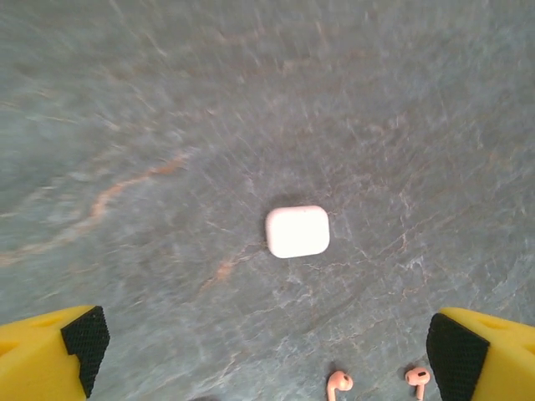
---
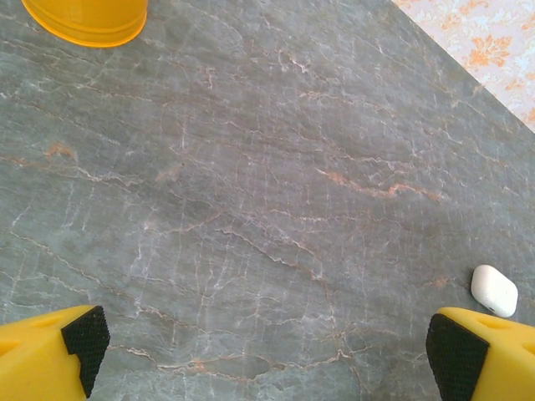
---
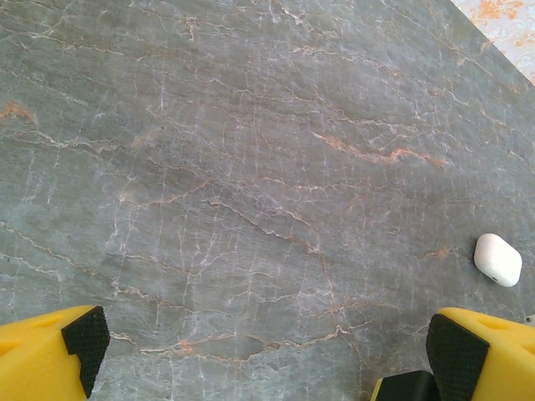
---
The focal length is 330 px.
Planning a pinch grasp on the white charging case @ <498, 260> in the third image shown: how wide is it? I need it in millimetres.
61 mm.

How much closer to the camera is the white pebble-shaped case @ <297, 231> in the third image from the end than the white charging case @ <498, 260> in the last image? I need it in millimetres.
55 mm.

